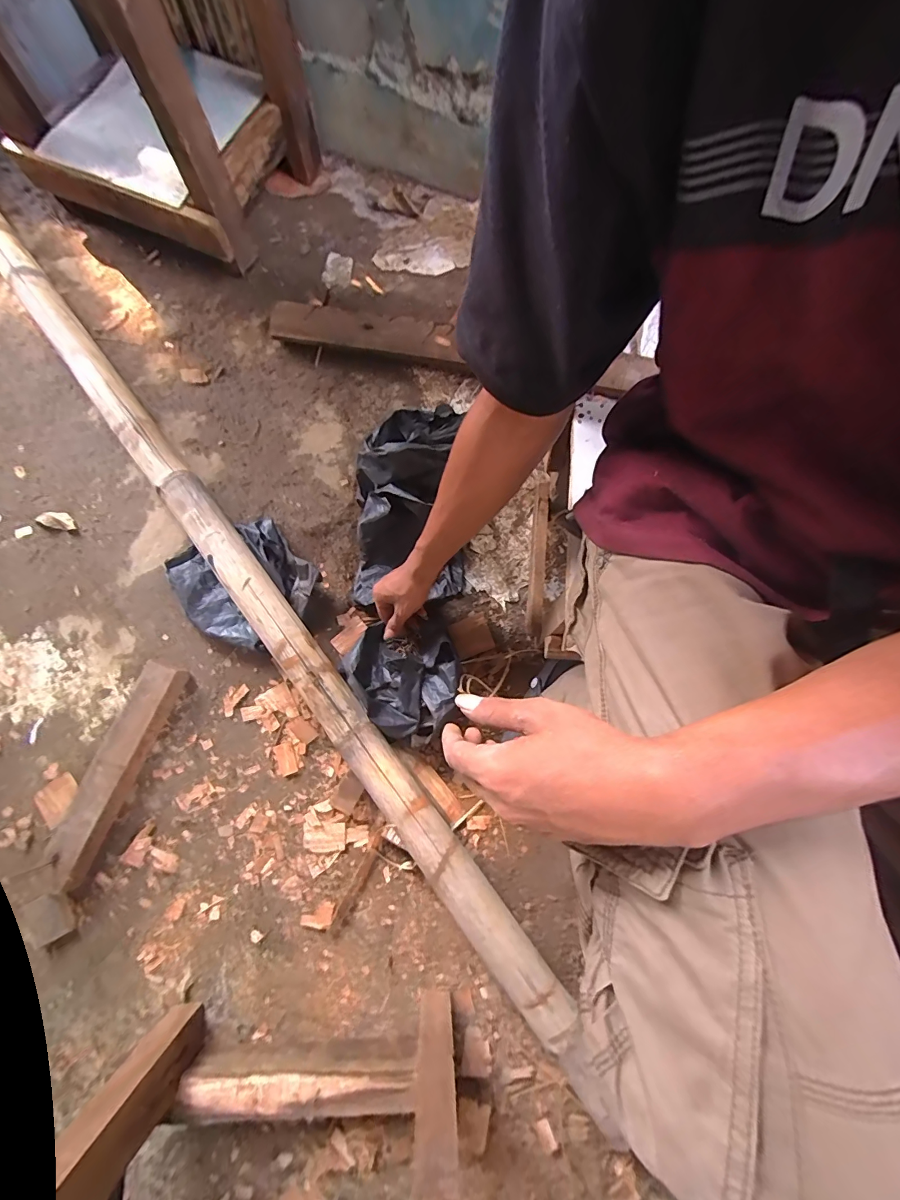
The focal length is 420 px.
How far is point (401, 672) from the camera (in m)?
0.606
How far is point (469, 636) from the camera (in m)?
0.678
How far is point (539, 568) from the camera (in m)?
0.637
